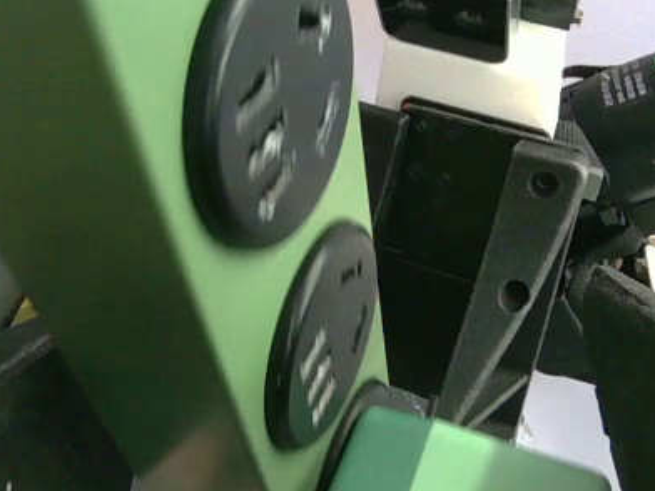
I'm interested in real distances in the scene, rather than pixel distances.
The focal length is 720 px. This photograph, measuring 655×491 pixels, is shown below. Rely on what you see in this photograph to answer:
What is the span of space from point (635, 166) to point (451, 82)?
9.8 cm

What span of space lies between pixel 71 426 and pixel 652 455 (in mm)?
87

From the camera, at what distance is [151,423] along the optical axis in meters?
0.086

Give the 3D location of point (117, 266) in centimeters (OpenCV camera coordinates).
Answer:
(-1.8, 0.2, 6.6)

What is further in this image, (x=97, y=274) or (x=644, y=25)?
(x=644, y=25)

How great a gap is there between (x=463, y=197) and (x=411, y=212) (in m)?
0.017

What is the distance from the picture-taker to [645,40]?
656 millimetres

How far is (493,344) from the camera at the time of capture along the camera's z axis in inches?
7.49

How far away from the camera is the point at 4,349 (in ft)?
0.334

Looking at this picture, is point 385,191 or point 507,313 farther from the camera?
point 385,191

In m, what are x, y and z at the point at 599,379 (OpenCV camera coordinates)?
(0.052, 0.026, 0.137)

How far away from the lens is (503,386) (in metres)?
0.212

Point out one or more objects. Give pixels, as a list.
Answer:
- strip (72,86)

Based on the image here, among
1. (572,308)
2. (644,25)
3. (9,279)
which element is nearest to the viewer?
(572,308)

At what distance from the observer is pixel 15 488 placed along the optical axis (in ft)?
0.311

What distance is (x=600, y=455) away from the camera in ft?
2.849

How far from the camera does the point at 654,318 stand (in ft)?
0.356

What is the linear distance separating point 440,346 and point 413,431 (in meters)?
0.126
